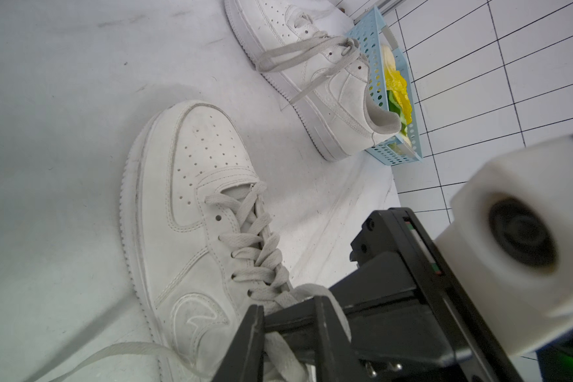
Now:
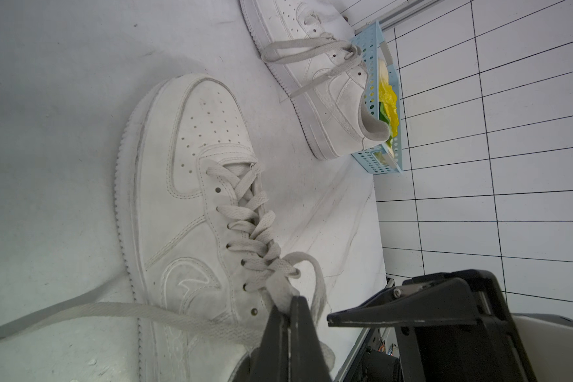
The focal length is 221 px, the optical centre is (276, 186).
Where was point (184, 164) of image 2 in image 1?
[182, 196]
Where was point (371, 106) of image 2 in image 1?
[379, 97]
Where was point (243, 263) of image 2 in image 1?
[250, 293]
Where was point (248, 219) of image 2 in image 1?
[252, 245]
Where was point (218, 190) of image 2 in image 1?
[218, 218]
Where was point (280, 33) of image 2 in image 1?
[271, 41]
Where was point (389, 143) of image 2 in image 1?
[403, 131]
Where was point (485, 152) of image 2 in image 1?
[516, 124]
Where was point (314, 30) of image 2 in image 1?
[306, 31]
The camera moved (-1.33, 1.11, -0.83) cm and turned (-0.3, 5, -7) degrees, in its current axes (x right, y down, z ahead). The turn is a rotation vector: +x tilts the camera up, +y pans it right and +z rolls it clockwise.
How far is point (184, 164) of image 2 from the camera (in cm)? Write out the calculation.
Same point in image 1: (182, 196)
Lens distortion: small
With the camera's turn undone = (182, 196) rotated by (0.3, -5, 7) degrees = (158, 182)
Parallax in x = 158 - 184 = -26 px
Pixels from centre = 158 - 276 = -118 px
Depth = (focal length * move right - pixels from centre * move ahead) / parallax = (221 * (-1.33) - (-118) * (-0.83)) / (-26) = (-293.93 - 97.94) / (-26) = -391.87 / (-26) = 15.1 cm
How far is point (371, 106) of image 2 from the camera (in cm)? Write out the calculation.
Same point in image 1: (379, 97)
Lens distortion: small
With the camera's turn undone = (379, 97) rotated by (0.3, -5, 7) degrees = (366, 111)
Parallax in x = 366 - 371 = -5 px, too small to triangulate
Depth by eye: about 44.0 cm
